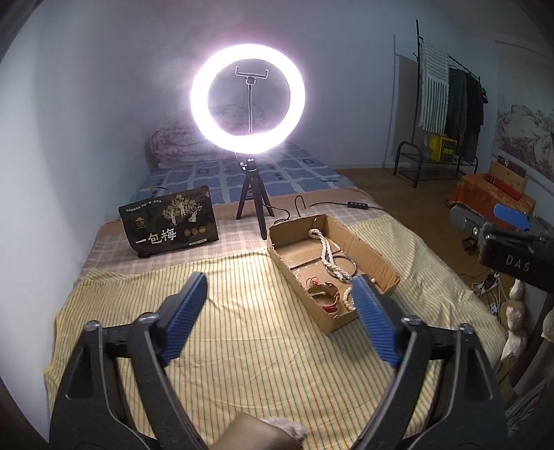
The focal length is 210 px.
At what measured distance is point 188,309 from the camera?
0.269 ft

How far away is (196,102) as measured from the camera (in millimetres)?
368

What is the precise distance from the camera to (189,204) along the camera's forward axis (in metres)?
0.475

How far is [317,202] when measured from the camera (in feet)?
2.342

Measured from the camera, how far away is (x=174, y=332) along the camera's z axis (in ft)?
0.217

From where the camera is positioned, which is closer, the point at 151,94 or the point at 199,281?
the point at 199,281

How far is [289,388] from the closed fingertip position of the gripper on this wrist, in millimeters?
234

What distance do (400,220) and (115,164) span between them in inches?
63.51

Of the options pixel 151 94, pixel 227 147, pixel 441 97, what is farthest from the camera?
pixel 441 97

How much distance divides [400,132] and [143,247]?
2548mm

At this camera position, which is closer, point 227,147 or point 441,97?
point 227,147

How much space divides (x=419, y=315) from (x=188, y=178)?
104.1cm

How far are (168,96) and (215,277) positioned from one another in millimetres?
1471

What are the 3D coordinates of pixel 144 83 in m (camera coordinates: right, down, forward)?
(-0.794, -0.811, 0.902)

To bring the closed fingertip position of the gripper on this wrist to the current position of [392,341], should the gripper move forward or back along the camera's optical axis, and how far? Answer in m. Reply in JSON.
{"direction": "back", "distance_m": 0.068}

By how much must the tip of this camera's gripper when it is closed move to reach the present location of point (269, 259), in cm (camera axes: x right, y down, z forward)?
(-1.8, 5.7, 34.1)

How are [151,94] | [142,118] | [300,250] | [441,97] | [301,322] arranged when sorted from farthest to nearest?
[441,97] > [151,94] > [142,118] > [300,250] > [301,322]

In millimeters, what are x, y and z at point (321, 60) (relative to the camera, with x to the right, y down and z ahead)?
(384, -1367, 1451)

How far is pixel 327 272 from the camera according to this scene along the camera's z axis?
16.98 inches

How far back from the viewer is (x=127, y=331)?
55 mm

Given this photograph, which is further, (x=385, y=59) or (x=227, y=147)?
(x=385, y=59)

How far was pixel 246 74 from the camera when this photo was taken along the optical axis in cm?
37.9

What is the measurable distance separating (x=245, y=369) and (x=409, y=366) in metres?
0.296

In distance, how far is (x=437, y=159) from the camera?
1.718 meters

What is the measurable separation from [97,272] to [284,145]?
1.450m

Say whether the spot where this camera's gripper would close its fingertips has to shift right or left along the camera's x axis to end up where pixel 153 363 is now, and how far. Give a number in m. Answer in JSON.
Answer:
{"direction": "left", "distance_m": 0.037}

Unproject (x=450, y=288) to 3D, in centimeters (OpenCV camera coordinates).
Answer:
(40.3, 16.3, 35.5)
